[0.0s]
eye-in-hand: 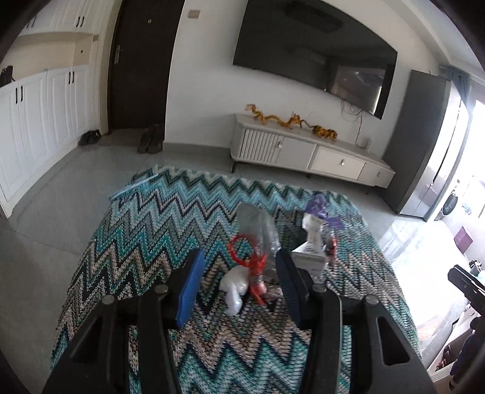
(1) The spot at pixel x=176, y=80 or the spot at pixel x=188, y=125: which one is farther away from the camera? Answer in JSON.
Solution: {"answer": "spot at pixel x=188, y=125"}
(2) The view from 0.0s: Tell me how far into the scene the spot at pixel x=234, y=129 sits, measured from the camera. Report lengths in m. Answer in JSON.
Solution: {"answer_m": 1.4}
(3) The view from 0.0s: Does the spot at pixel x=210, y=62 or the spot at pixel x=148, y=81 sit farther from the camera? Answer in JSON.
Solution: {"answer": "spot at pixel x=148, y=81"}
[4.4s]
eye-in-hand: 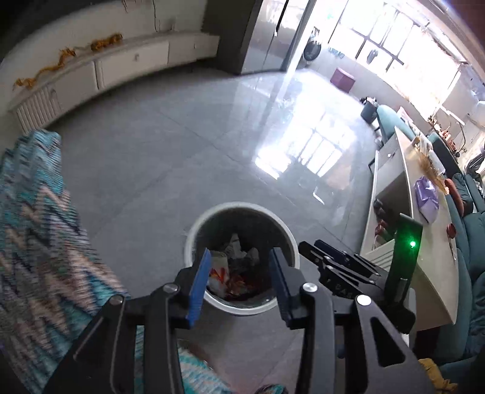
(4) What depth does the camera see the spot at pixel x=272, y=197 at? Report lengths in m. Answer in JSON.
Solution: {"answer_m": 0.8}
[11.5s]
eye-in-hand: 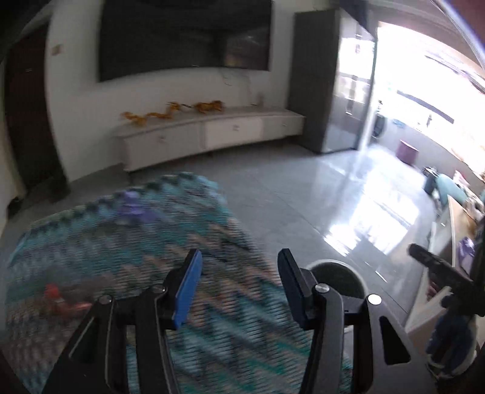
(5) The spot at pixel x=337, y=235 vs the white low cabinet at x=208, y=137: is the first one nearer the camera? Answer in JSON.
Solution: {"answer": true}
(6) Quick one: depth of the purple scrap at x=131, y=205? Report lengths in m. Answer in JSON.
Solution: {"answer_m": 0.3}
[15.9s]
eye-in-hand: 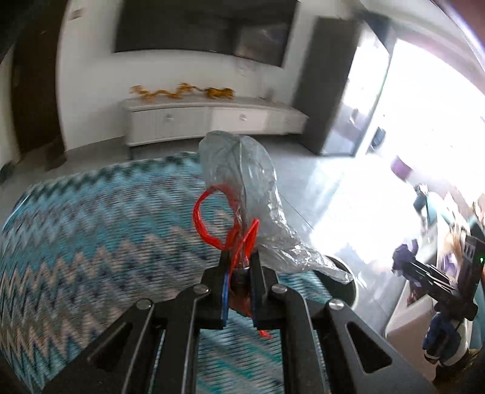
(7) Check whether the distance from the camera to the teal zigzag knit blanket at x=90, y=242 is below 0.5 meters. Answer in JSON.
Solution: {"answer": true}
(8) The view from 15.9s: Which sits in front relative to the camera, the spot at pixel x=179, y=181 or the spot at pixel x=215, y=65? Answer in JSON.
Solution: {"answer": "spot at pixel x=179, y=181"}
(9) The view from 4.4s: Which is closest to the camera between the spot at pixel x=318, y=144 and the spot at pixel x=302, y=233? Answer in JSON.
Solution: {"answer": "spot at pixel x=302, y=233"}
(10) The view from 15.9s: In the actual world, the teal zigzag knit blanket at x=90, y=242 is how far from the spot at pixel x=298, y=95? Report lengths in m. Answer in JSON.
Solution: {"answer_m": 2.3}
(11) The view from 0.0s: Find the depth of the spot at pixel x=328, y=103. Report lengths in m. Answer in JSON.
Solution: {"answer_m": 1.4}
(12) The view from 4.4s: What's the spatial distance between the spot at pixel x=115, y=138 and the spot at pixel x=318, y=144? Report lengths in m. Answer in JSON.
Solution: {"answer_m": 1.3}
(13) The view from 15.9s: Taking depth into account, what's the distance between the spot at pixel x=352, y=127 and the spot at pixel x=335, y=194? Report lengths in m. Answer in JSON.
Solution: {"answer_m": 1.2}
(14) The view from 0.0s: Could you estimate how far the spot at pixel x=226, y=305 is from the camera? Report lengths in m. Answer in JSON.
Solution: {"answer_m": 0.2}
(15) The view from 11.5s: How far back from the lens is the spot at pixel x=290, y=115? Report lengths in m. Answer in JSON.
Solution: {"answer_m": 1.7}
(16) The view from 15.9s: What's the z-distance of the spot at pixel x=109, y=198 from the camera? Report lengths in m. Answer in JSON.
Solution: {"answer_m": 0.3}
